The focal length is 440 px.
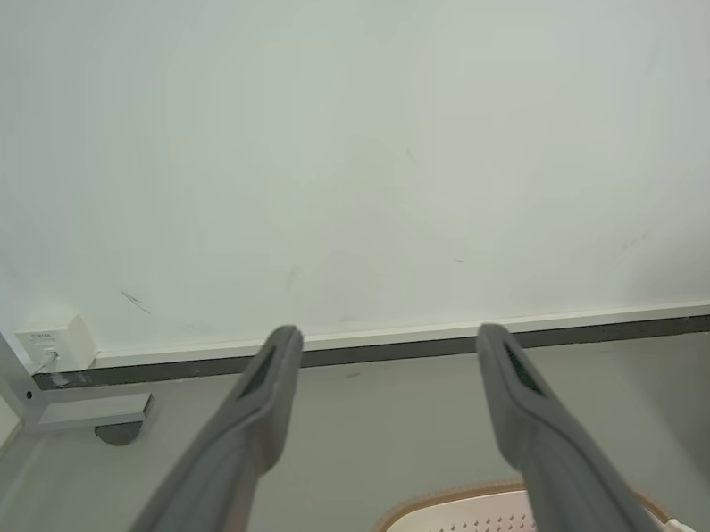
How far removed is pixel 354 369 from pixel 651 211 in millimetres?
563

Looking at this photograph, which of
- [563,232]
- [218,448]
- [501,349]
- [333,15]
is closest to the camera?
[218,448]

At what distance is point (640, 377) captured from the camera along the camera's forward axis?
2.315 ft

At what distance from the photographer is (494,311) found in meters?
0.764

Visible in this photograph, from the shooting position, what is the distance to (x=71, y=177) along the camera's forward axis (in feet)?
2.120

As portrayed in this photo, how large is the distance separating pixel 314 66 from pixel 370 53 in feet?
0.237

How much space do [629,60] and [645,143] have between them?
122 millimetres

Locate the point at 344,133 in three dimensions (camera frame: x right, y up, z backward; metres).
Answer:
(-0.014, 0.181, -0.619)

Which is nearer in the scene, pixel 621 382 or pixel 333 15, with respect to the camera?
pixel 333 15

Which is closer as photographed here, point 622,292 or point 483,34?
point 483,34

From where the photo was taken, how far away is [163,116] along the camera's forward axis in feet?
1.997

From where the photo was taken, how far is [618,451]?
0.590m

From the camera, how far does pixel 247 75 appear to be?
0.585 metres

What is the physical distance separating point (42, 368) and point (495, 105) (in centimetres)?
84.2

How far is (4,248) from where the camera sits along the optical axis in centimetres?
69.9

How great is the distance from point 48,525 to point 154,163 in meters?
0.529

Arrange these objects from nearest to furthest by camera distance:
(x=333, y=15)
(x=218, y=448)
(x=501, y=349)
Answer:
(x=218, y=448), (x=501, y=349), (x=333, y=15)

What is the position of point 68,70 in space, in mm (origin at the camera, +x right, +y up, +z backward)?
(-362, 246, -580)

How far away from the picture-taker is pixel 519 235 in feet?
2.274

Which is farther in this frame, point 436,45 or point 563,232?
point 563,232

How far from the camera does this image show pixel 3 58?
1.878 feet

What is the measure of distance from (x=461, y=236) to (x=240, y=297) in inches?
14.95

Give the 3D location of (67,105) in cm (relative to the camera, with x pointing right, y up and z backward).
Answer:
(-37.7, 21.0, -60.1)
